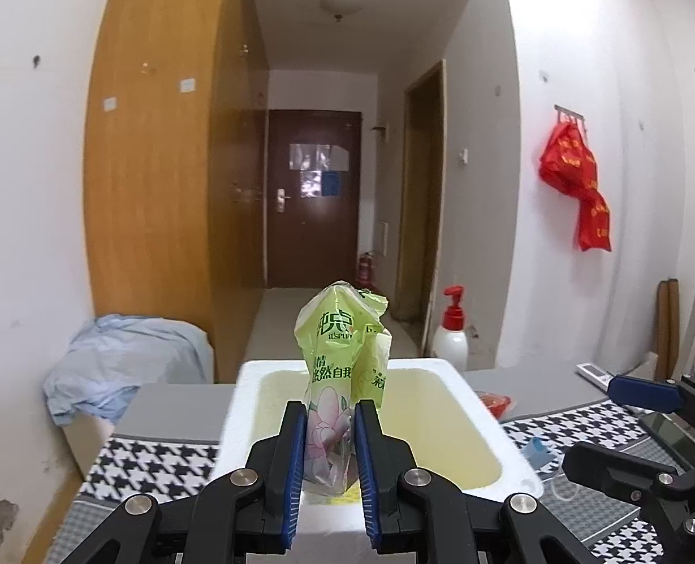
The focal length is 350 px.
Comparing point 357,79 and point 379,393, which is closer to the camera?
point 379,393

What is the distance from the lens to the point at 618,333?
64.03 inches

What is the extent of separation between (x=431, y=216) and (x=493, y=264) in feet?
3.46

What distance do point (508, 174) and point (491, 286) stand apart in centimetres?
53.7

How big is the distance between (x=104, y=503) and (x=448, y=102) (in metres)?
2.37

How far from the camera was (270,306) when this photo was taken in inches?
130.92

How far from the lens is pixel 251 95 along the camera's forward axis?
2.24 metres

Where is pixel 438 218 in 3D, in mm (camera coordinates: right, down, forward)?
(601, -423, 2230)

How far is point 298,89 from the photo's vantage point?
11.485 ft

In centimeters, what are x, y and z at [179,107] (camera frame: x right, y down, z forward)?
(-65.3, -72.3, 115.4)

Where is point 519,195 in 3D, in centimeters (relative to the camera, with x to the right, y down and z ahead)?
(73.4, -38.3, 133.4)

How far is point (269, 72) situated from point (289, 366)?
401.8cm

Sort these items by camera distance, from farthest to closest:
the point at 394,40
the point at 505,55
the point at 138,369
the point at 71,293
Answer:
1. the point at 394,40
2. the point at 505,55
3. the point at 71,293
4. the point at 138,369

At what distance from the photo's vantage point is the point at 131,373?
3.126ft

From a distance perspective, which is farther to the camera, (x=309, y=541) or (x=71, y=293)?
(x=71, y=293)

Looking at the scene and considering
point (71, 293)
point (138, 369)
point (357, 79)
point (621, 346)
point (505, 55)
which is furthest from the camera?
point (357, 79)

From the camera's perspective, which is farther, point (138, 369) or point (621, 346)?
point (621, 346)

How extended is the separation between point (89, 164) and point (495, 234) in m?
1.85

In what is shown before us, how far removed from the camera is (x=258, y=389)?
0.794 feet

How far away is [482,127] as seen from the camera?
1.58 meters

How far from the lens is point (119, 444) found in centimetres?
35.3

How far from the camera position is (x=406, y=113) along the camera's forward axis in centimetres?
267.2

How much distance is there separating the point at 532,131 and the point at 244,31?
1.69 meters
